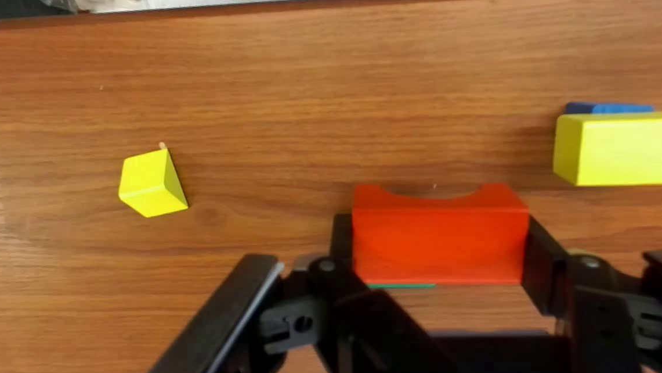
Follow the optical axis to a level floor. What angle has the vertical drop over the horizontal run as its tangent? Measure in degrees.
74
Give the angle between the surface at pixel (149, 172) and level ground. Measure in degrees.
46
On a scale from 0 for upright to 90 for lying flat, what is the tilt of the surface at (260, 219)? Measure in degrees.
90
